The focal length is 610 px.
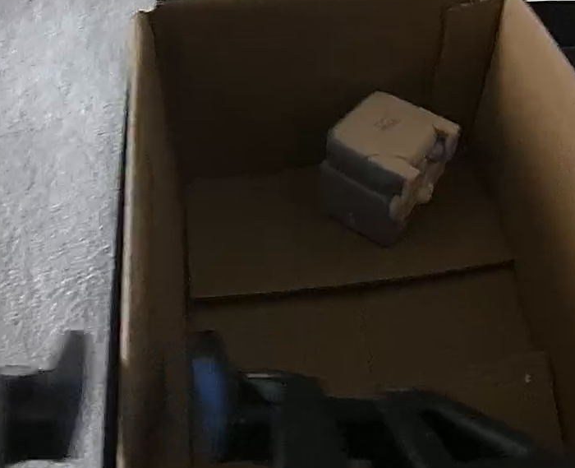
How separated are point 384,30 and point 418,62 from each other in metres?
0.02

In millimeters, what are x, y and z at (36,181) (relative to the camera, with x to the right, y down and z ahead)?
(-127, -27, 292)

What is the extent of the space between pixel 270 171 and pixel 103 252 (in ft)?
0.27

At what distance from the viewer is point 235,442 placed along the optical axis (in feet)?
0.30

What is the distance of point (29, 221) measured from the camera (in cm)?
27.5

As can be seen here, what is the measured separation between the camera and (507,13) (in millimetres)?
222

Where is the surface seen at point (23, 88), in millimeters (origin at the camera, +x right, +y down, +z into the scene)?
(-162, -91, 347)

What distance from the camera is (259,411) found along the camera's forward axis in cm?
9.4

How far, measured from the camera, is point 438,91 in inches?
9.97

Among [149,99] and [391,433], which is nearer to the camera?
[391,433]

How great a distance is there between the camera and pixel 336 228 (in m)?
0.26

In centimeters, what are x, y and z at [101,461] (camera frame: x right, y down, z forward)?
(-6.4, 8.3, 20.3)

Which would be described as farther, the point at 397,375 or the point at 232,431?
the point at 397,375

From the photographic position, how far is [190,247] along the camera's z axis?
251 millimetres

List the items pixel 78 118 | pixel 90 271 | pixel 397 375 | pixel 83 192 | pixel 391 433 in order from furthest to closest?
pixel 78 118, pixel 83 192, pixel 90 271, pixel 397 375, pixel 391 433

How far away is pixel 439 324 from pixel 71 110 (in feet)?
0.76

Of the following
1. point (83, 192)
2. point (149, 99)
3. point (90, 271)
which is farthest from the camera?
point (83, 192)

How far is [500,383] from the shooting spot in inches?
8.52

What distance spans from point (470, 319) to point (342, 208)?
6.9 centimetres

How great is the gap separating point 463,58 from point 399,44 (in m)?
0.03

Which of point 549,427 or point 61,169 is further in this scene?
point 61,169

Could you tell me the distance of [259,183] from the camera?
0.27m

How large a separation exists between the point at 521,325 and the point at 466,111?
0.10m
